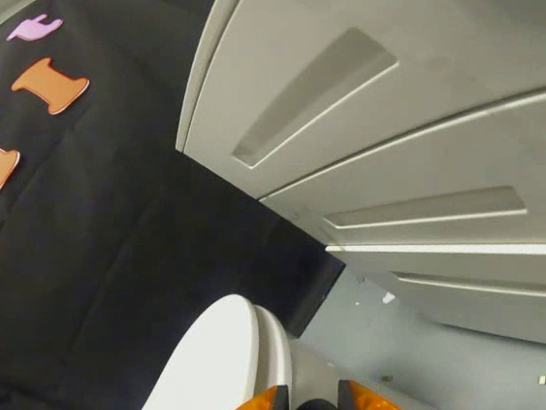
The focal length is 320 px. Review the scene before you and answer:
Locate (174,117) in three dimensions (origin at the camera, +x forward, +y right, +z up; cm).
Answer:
(98.7, -32.8, 34.3)

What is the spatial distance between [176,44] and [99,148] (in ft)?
1.572

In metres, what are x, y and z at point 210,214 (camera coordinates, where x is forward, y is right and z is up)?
(1.071, -0.211, -0.031)

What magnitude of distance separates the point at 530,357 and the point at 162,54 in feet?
4.299

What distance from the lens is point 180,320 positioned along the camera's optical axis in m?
1.066

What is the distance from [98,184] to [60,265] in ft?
1.097

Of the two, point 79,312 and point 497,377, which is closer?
point 497,377

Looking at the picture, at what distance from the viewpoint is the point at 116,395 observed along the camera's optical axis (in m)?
0.993

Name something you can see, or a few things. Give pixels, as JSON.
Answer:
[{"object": "white toilet lid", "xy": [207, 378]}]

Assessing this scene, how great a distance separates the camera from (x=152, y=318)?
1024 millimetres

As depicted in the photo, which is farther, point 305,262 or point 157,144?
point 305,262

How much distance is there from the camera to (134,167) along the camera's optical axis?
959 mm

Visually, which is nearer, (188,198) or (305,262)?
(188,198)

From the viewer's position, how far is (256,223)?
113.3 centimetres

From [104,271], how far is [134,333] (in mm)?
293

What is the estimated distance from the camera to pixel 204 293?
1.091m

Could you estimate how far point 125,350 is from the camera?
994 millimetres

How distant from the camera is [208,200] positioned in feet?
3.487
